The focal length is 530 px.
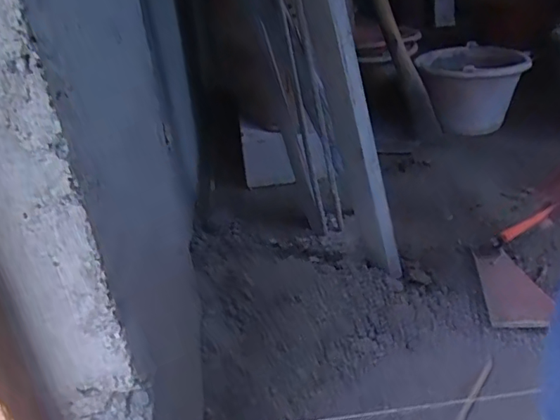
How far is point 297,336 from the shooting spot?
0.662m

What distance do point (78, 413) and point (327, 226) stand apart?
0.632 meters

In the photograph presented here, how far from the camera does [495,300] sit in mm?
727

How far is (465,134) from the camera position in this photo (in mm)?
1238

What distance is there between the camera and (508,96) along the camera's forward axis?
123.2 centimetres

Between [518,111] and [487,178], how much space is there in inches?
9.36

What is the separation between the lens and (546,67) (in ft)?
4.066

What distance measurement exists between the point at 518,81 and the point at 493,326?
764 millimetres

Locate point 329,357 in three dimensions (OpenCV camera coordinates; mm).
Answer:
(60, 179, 644)

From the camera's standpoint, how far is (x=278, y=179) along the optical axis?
3.533 feet

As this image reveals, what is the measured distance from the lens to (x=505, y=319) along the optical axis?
0.688 metres

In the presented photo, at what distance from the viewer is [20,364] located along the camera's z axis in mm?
335

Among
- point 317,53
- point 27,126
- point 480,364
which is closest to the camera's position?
point 27,126

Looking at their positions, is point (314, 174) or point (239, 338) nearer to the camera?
point (239, 338)

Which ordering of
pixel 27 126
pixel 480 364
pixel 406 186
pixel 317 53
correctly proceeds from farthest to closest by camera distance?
pixel 406 186 → pixel 317 53 → pixel 480 364 → pixel 27 126

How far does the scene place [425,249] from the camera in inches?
33.85

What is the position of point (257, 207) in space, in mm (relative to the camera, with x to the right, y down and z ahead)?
(-42, -5, 1030)

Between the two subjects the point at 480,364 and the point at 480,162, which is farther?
the point at 480,162

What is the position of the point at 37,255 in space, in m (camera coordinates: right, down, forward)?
(-0.132, 0.025, 0.295)

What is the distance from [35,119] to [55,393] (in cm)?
18.8

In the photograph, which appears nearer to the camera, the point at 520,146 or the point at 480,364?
the point at 480,364

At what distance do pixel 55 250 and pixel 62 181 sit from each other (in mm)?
43

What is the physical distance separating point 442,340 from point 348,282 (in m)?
0.140
